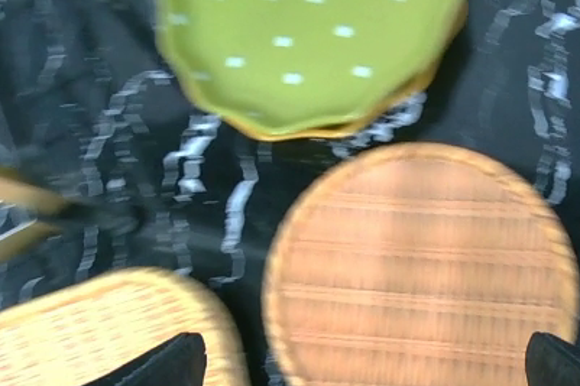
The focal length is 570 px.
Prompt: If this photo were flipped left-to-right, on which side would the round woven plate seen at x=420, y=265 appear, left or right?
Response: Left

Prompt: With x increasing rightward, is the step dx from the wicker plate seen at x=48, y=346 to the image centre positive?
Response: Yes

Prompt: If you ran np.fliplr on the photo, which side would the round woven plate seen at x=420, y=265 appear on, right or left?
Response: Left

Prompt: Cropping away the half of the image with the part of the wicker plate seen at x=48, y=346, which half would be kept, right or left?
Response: Right

